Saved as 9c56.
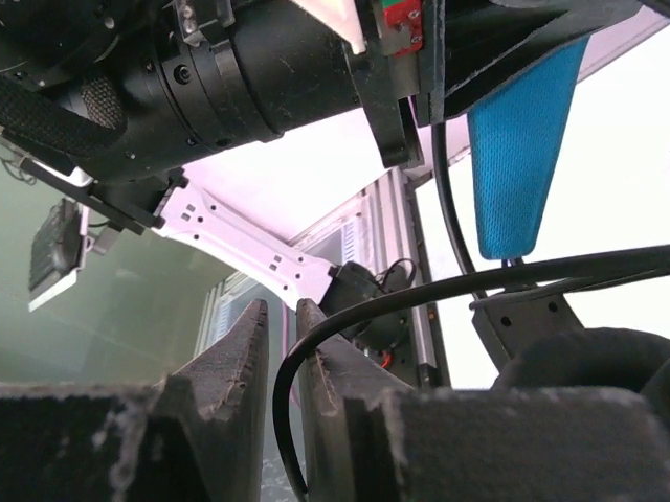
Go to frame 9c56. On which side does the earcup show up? right
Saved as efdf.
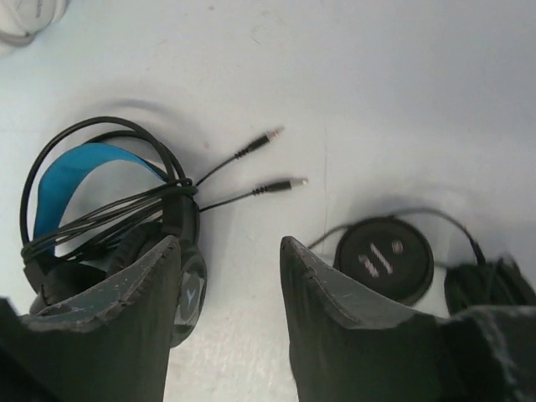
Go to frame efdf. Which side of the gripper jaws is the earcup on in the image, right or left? left
